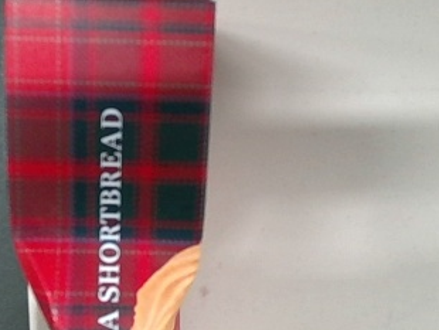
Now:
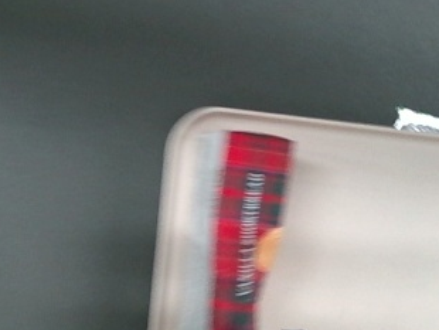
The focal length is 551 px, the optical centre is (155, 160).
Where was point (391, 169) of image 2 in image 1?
out of view
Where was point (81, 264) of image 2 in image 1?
out of view
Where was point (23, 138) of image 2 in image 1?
out of view
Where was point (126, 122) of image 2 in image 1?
out of view
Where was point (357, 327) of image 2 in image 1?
out of view
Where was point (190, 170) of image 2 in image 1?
hidden
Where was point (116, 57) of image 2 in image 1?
out of view
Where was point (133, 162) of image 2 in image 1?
out of view
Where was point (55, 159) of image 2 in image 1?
out of view
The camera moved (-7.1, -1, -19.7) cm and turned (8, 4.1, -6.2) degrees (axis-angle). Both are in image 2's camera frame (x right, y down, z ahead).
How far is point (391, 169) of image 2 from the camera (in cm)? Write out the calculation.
Match in image 1: out of view, so can't triangulate
Depth by eye ≈ 42.7 cm
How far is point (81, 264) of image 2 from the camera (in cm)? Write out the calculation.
Match in image 1: out of view, so can't triangulate
Depth by eye ≈ 39.9 cm
